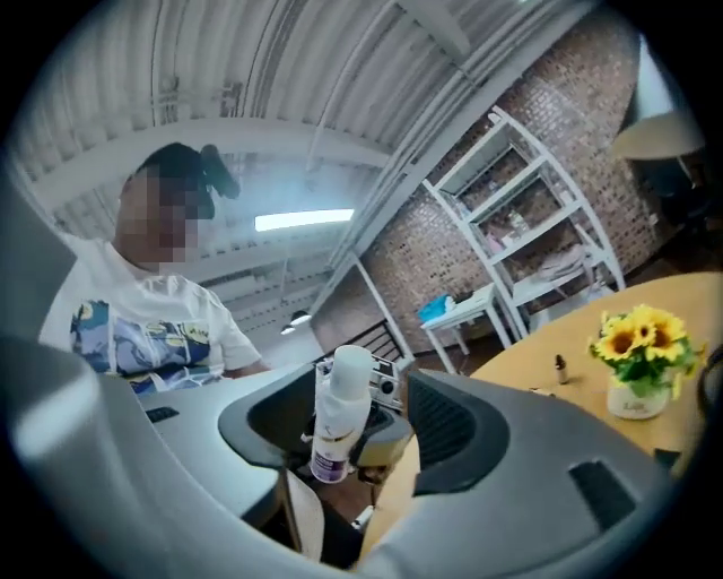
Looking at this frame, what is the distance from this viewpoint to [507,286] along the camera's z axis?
5.238 feet

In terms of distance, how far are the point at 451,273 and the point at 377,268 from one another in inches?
58.09

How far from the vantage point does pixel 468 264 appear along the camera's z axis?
200.9cm

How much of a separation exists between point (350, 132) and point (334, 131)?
25.9 cm

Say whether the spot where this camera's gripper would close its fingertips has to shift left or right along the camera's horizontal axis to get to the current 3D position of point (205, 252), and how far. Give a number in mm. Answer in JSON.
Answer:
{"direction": "left", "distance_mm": 2349}

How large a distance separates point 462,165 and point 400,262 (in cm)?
184.8

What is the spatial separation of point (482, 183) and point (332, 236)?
2.800 m

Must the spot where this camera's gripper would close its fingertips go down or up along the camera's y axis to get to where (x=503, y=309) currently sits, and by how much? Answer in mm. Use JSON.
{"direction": "down", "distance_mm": 261}

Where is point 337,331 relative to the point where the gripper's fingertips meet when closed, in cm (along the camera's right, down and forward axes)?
(-67.7, 162.7, 546.0)

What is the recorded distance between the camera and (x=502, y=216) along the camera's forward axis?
1512 mm

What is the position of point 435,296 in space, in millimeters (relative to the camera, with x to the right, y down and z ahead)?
(1226, 233, 2526)

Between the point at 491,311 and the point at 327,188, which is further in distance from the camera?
the point at 327,188

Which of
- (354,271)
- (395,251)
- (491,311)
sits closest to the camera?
(491,311)

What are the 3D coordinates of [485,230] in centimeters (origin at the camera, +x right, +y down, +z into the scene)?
(152.9, -62.1, 170.8)

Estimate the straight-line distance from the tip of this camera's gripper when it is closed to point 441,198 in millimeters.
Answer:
1773

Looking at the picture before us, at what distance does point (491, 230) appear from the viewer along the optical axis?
1.646m

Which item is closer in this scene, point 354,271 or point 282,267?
point 282,267

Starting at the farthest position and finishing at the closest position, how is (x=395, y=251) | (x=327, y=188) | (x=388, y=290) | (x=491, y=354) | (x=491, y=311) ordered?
1. (x=388, y=290)
2. (x=395, y=251)
3. (x=327, y=188)
4. (x=491, y=354)
5. (x=491, y=311)

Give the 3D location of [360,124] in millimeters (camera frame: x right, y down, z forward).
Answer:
(41, -1851, 1579)

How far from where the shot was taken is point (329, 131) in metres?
1.427

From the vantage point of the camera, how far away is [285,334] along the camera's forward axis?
4890mm

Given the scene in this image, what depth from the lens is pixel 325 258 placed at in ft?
13.228

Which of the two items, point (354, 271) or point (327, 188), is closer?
point (327, 188)

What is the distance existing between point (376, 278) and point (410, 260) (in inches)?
37.23

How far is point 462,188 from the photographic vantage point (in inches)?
67.04

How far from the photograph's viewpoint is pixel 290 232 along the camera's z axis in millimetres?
2787

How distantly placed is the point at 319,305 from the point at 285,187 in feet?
14.194
